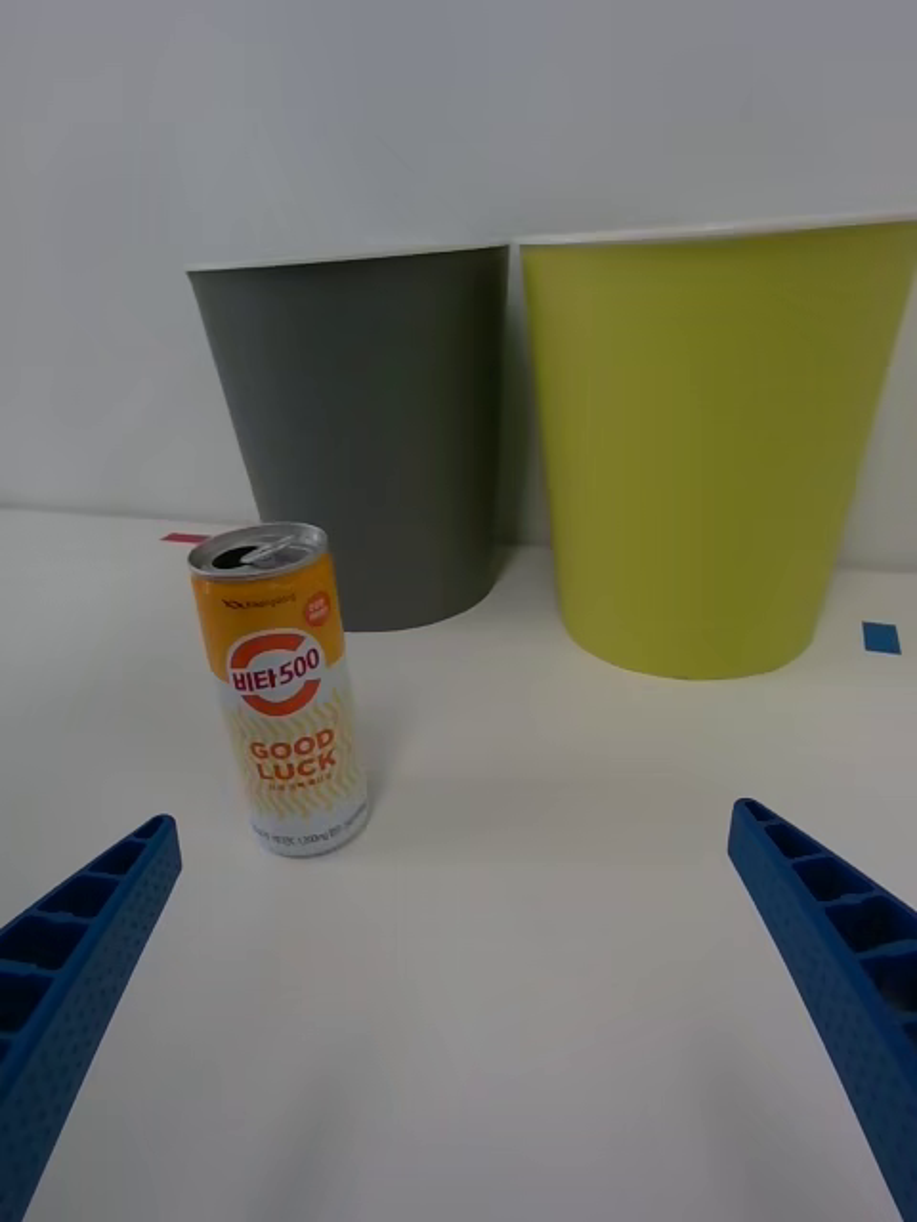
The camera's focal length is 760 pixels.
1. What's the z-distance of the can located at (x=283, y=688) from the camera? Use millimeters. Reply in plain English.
The estimated depth of the can located at (x=283, y=688) from the camera is 277 mm.
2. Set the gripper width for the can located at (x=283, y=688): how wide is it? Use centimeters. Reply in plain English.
From the image, the width of the can located at (x=283, y=688) is estimated at 4.8 cm.
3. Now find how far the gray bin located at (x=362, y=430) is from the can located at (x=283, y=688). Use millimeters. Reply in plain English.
The direct distance between the can located at (x=283, y=688) and the gray bin located at (x=362, y=430) works out to 200 mm.
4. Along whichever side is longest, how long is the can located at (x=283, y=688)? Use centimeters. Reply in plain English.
End to end, the can located at (x=283, y=688) spans about 14.0 cm.
